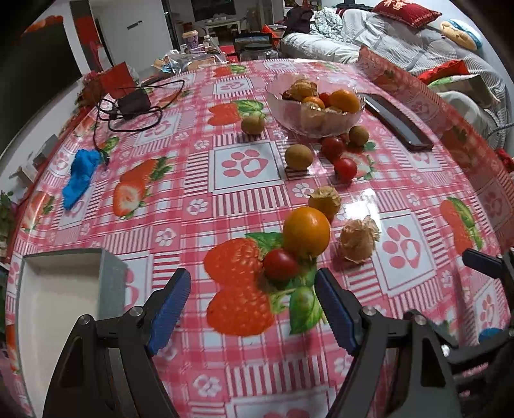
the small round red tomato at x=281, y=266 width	2 centimetres
